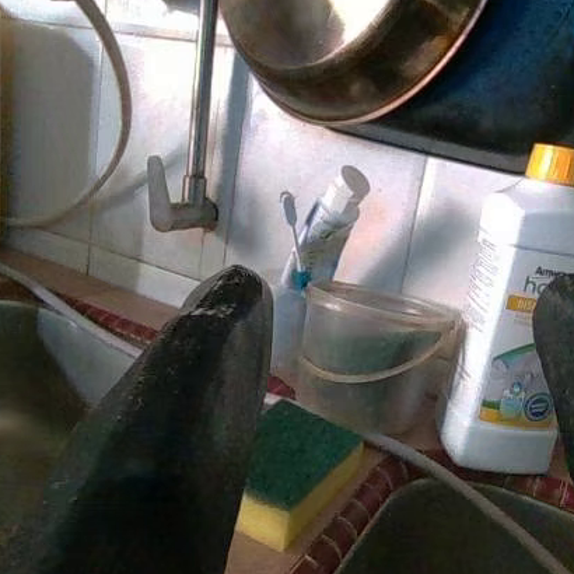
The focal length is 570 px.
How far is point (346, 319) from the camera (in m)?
0.394
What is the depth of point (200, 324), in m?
0.075
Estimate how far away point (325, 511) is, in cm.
31.5
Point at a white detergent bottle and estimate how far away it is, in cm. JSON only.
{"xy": [542, 230], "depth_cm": 34.2}
